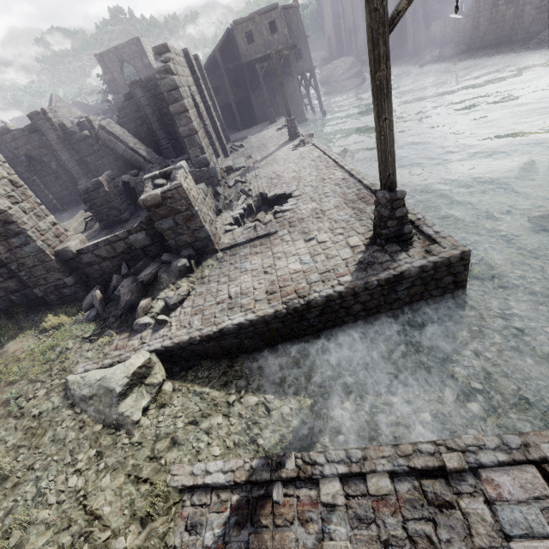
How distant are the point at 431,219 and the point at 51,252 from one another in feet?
41.5

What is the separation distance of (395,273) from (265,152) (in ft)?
50.1

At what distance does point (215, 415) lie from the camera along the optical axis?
17.5ft

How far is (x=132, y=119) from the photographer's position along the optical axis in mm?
22953

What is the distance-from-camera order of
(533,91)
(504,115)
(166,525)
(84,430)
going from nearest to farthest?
(166,525) → (84,430) → (504,115) → (533,91)

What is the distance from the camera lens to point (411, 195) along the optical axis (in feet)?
38.5

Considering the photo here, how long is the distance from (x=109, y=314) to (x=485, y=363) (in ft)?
30.4

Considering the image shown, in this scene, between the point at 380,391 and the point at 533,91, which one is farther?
the point at 533,91

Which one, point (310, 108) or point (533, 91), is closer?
point (533, 91)

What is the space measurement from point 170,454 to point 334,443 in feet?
9.36

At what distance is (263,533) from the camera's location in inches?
144

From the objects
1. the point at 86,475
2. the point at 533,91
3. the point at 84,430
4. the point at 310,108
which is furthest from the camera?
the point at 310,108

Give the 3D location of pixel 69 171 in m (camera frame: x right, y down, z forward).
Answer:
(-14.89, -7.49, 19.89)

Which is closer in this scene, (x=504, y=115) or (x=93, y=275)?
(x=93, y=275)

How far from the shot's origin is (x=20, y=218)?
7758mm

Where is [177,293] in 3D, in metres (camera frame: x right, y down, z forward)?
(-2.56, 0.51, 7.28)

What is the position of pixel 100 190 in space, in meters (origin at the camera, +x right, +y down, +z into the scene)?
(-7.65, -3.72, 12.09)

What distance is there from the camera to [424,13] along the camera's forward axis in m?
36.9

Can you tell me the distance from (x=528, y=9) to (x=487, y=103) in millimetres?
14903

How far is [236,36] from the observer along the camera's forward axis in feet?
85.0

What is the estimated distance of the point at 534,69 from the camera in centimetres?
2077

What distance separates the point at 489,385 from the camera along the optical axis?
5105 millimetres

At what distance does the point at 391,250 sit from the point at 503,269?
3.47 m
